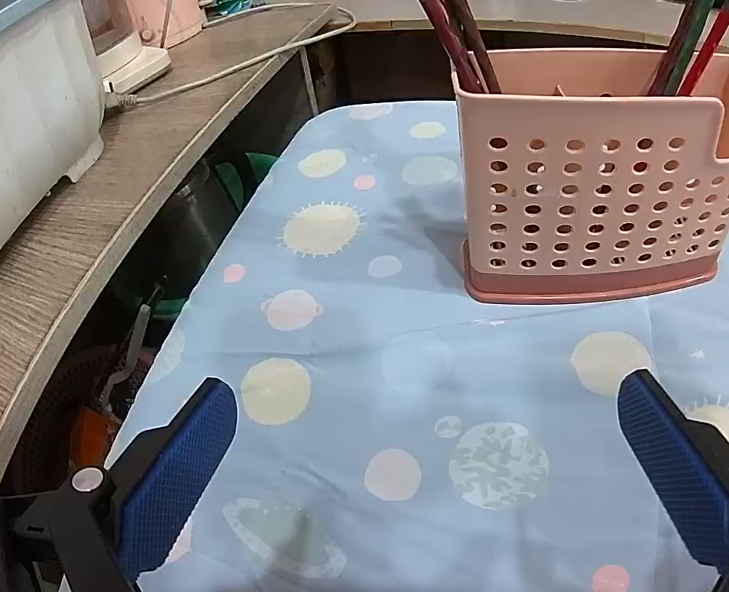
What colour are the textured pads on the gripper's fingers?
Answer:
Dark blue
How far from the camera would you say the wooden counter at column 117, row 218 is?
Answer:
It's about 32.2 centimetres away.
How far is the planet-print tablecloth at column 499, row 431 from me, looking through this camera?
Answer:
It's 24.3 centimetres away.
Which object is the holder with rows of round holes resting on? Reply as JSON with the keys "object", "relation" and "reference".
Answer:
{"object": "holder with round holes", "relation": "on", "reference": "table covered with a planet-print cloth"}
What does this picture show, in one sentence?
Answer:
A gripper with two padded fingers reaches over a table with a space-themed cloth, where a holder full of round holes has several sticks standing in it, beside a wood-look counter.
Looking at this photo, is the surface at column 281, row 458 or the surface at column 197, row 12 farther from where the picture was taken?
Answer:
Farther: the surface at column 197, row 12
